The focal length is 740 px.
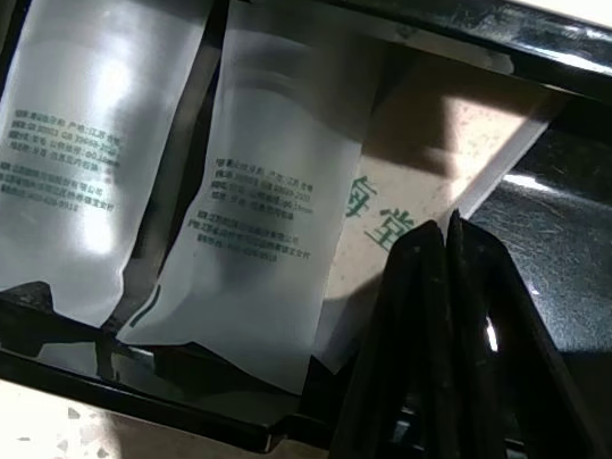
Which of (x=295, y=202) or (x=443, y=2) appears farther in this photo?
(x=295, y=202)

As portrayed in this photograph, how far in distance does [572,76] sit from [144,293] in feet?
0.297

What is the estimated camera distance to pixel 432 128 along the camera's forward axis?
0.158m

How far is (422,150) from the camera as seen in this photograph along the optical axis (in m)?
0.158

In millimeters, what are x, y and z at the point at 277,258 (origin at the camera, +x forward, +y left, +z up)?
(142, 5, -6)

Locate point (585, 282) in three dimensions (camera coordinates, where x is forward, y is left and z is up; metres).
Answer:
(0.159, -0.062, -0.012)

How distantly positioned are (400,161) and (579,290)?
0.049 metres

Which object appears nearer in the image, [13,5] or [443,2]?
[443,2]

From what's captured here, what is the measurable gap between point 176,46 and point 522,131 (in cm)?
7.3

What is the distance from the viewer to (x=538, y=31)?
112 mm

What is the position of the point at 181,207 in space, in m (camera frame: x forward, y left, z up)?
(0.155, 0.025, 0.004)

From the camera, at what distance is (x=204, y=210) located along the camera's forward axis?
0.142 metres

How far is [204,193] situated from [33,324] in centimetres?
3.9

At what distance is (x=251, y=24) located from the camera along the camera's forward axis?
14.6cm

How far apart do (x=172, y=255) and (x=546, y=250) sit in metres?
0.080

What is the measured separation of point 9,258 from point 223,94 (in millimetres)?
51

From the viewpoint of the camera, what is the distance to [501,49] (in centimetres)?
11.3

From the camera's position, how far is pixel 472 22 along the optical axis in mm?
113

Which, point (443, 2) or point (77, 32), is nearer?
point (443, 2)

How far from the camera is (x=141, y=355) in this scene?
13.9 centimetres

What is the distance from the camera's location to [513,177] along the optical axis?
161 mm
